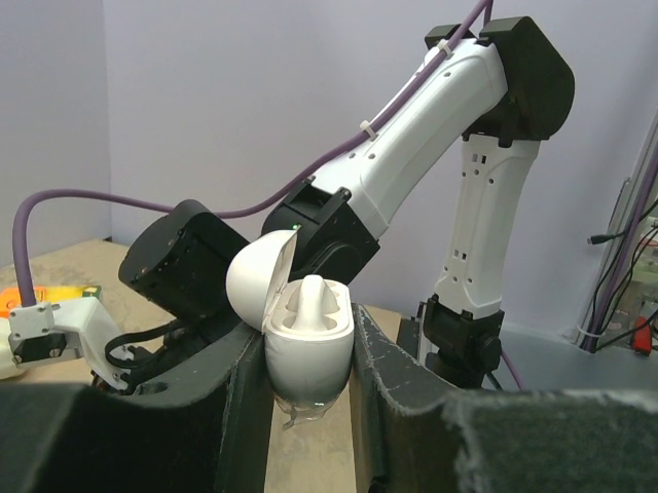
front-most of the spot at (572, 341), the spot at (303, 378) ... spot at (303, 378)
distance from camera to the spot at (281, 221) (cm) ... 30.4
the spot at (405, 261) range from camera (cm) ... 79.0
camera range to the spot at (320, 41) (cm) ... 71.2
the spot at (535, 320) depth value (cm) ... 75.6
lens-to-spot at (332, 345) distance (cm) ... 9.9
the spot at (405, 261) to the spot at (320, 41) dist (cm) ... 43.6
